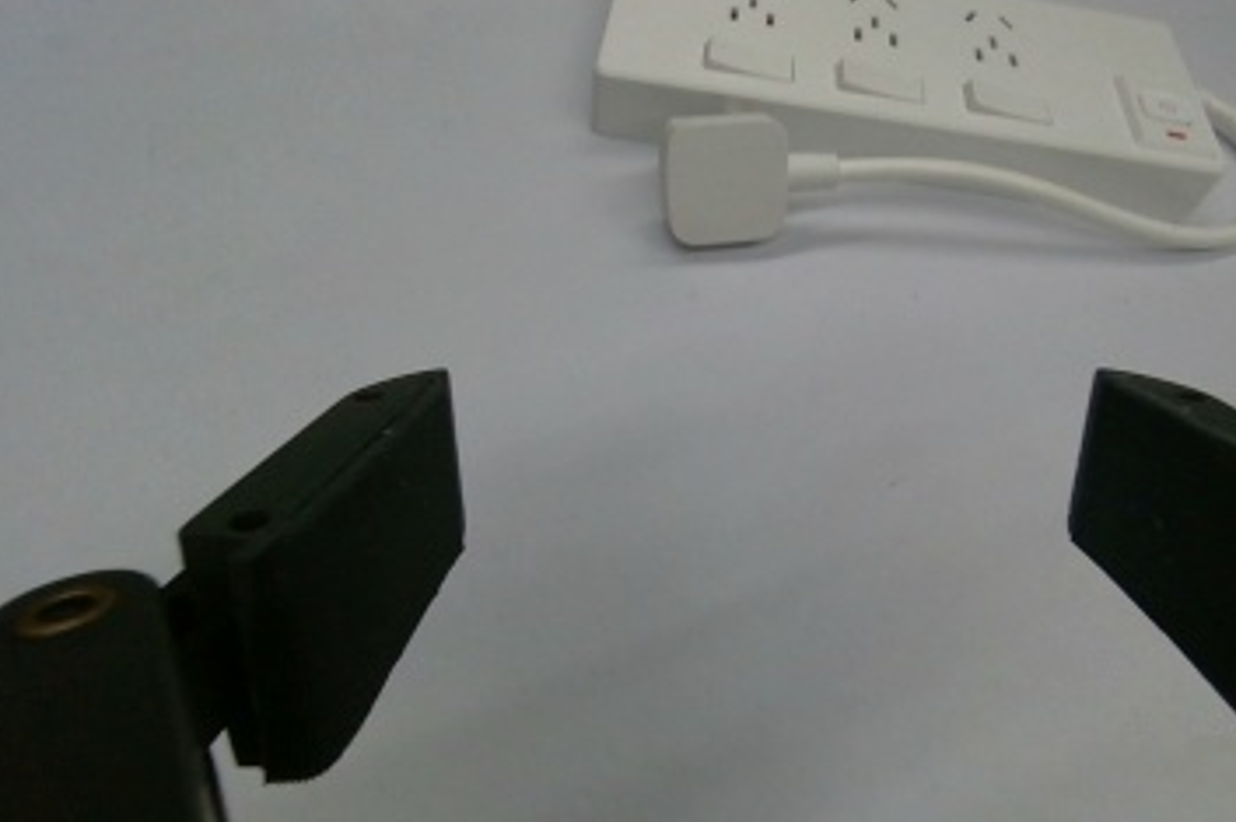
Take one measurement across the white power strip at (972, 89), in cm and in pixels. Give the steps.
Actual size ≈ 20.9 cm
Opposite edges: (606, 33), (1211, 127)
Size in pixels = √((1211 - 606)² + (127 - 33)²) = 612 px
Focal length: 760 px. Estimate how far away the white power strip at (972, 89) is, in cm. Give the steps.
Depth = focal length × actual size / size in pixels = 760 × 20.9 / 612 = 26.0 cm
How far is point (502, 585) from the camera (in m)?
0.18
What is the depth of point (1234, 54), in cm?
33.7
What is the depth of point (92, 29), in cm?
25.1
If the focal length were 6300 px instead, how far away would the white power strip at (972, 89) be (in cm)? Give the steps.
Depth = focal length × actual size / size in pixels = 6300 × 20.9 / 612 = 215.1 cm
